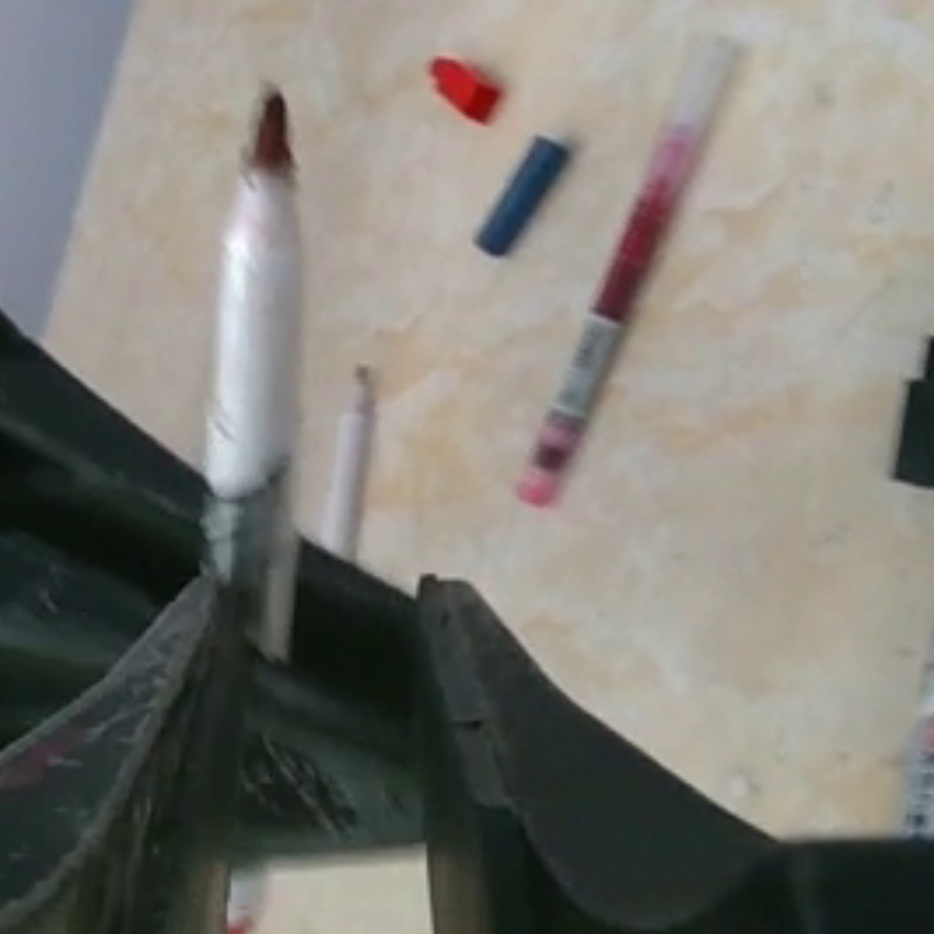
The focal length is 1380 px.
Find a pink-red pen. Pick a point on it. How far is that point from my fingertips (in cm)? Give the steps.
Where the fingertips would meet: at (336, 603), depth ≈ 14.9 cm
Pink-red pen: at (715, 57), depth ≈ 38.7 cm
Forward = object depth − fingertip depth = 38.7 − 14.9 = 23.8 cm
Right of the fingertips ≈ 10.1 cm
Down from the fingertips ≈ -12.2 cm
Straight-line distance = √(forward² + right² + down²) = √(23.8² + 10.1² + (-12.2)²) = 28.6 cm
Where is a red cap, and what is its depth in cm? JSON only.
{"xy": [460, 82], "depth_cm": 46.6}
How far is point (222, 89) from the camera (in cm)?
63.6
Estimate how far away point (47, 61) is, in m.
0.787
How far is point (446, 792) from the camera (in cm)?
11.6
